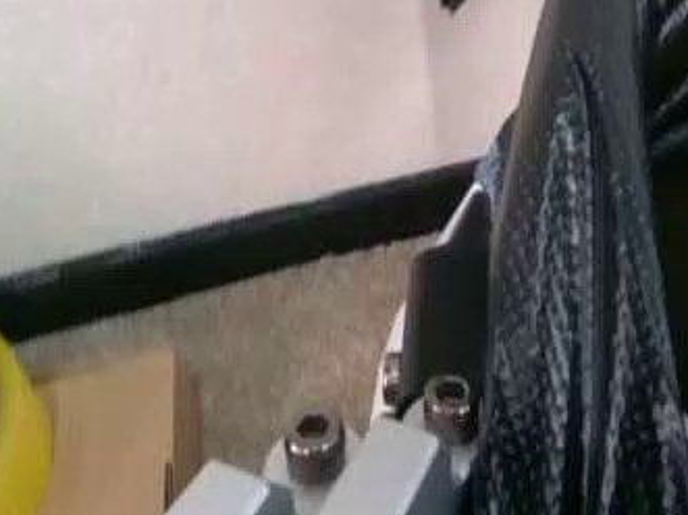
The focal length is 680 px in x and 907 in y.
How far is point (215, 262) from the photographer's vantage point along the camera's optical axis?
1.842 ft

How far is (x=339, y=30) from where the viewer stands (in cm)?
46.1

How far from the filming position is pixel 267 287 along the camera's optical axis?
572mm

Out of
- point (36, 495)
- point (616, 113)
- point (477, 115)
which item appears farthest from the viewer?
point (477, 115)

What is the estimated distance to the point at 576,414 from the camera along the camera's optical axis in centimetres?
8.7

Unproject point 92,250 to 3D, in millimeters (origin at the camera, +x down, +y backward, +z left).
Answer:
(-5, -542, 185)

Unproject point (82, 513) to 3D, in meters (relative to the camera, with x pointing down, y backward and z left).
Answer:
(0.114, -0.431, 0.152)

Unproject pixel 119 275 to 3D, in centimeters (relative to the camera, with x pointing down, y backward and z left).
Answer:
(1.0, -55.3, 16.9)

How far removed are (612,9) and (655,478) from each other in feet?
0.168

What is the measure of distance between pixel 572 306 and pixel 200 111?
42.2 cm

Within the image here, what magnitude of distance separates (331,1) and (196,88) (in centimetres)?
10.2

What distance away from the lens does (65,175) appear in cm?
49.8

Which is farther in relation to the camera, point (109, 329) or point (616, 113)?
point (109, 329)

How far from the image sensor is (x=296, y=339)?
21.49 inches

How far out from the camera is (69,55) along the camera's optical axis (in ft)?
1.460

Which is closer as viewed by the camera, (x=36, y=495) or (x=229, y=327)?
(x=36, y=495)

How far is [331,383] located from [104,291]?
7.33 inches

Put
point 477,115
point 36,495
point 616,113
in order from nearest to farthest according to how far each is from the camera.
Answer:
1. point 616,113
2. point 36,495
3. point 477,115

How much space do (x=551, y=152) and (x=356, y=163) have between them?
0.440m

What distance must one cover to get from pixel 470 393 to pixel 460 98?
42.7 centimetres

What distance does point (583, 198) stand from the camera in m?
0.090

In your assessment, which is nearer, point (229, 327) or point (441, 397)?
point (441, 397)

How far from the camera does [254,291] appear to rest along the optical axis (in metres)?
0.572
